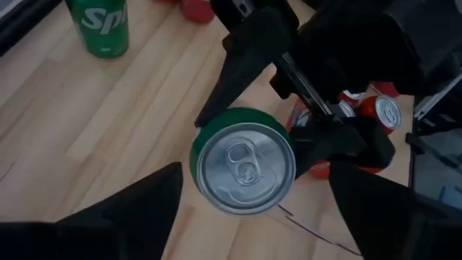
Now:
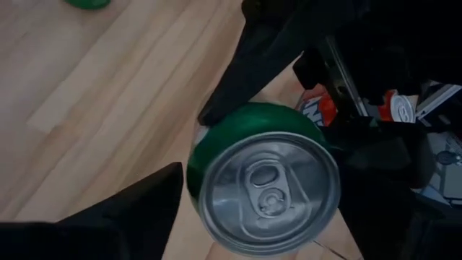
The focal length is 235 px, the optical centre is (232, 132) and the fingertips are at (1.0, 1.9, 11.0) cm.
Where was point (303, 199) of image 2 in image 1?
[270, 170]
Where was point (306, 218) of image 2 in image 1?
[275, 185]
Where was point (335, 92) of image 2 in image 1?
[303, 98]
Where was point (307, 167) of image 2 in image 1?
[269, 146]
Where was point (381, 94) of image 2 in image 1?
[336, 95]
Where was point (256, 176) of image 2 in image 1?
[233, 154]
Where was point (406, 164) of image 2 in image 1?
[364, 147]
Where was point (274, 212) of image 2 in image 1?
[250, 181]
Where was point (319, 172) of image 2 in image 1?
[278, 150]
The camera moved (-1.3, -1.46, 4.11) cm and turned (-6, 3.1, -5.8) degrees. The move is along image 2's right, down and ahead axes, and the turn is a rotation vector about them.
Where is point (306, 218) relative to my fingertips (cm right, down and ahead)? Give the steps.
Match in image 1: (275, 185)
Lens distortion: small
Without the rotation = (275, 185) rotated by (6, -3.1, 5.8) degrees = (257, 163)
Disparity in y = 163 - 218 = -55 px
Pixels from centre = 163 - 132 = 31 px
Depth = (focal length * move down - pixels from centre * move ahead) / disparity = (235 * (-1.46) - 31 * 4.11) / (-55) = (-343.1 - 127.41) / (-55) = -470.51 / (-55) = 8.6 cm
Right of the camera = (x - centre x) * depth / focal length = (306 - 232) * 8.6 / 235 = 2.7 cm
Down from the camera = (y - centre y) * depth / focal length = (218 - 132) * 8.6 / 235 = 3.1 cm
From the fingertips = (right, down, depth) - fingertips = (2.7, 3.1, 8.6) - (1.0, 1.9, 11.0) = (1.7, 1.2, -2.4) cm
Is that point where the fingertips would close? maybe
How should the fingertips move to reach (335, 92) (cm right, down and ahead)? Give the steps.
Match in image 1: (303, 98)
Lens distortion: small
Without the rotation = (303, 98) rotated by (6, -3.1, 5.8) degrees = (295, 80)
Disparity in x = 295 - 335 = -40 px
Pixels from centre = 295 - 232 = 63 px
Depth = (focal length * move right - pixels from centre * move ahead) / disparity = (235 * (-1.3) - 63 * 4.11) / (-40) = (-305.5 - 258.93) / (-40) = -564.43 / (-40) = 14.1 cm
Right of the camera = (x - centre x) * depth / focal length = (335 - 232) * 14.1 / 235 = 6.2 cm
Down from the camera = (y - centre y) * depth / focal length = (92 - 132) * 14.1 / 235 = -2.4 cm
From the fingertips = (right, down, depth) - fingertips = (6.2, -2.4, 14.1) - (1.0, 1.9, 11.0) = (5.2, -4.3, 3.1) cm
Is that point where the fingertips would close? no
